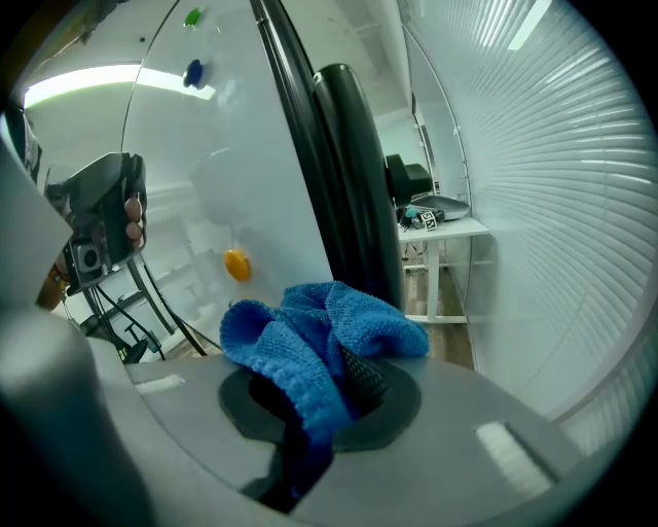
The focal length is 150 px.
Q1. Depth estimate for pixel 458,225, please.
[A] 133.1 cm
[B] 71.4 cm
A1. B

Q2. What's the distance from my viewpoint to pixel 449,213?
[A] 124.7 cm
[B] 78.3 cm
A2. B

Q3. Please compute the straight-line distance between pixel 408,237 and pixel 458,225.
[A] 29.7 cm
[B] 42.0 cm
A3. A

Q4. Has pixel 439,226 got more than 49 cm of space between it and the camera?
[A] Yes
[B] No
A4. A

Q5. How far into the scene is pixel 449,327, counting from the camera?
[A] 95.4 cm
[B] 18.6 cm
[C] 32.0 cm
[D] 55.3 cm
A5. A

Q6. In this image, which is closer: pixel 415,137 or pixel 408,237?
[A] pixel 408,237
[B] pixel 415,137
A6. A

